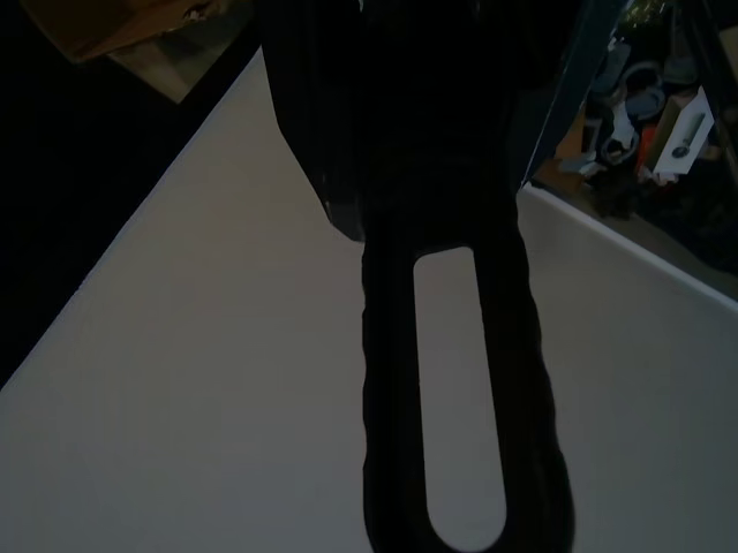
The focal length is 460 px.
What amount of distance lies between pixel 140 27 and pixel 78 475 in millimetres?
388

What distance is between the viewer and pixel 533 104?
0.07 metres

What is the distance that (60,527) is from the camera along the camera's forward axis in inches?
8.29

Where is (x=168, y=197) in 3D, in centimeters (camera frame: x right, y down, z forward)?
(-14.2, -6.2, 31.5)

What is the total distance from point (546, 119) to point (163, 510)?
0.25 m

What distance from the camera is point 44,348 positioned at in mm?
241

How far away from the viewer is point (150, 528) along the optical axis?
0.739ft

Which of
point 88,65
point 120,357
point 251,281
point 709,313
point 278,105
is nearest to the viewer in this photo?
point 278,105

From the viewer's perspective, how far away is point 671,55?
40.8 cm

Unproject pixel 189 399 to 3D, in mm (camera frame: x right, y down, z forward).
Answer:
(-105, 65, 261)

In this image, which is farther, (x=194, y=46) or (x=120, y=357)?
(x=194, y=46)

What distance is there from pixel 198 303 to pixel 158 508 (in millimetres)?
118

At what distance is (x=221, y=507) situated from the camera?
0.24 m

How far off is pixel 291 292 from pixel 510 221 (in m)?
0.27

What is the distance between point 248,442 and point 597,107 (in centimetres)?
42.7

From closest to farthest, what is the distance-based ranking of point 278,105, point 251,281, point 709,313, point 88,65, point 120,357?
point 278,105 → point 120,357 → point 251,281 → point 88,65 → point 709,313

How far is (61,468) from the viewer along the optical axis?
220mm

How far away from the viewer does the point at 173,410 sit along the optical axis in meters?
0.26

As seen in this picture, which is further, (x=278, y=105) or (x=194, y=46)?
(x=194, y=46)

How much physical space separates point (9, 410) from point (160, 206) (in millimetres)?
149

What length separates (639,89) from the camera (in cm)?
43.4

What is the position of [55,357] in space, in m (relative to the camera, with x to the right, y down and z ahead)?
(-0.170, 0.038, 0.241)

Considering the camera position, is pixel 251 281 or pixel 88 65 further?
pixel 88 65
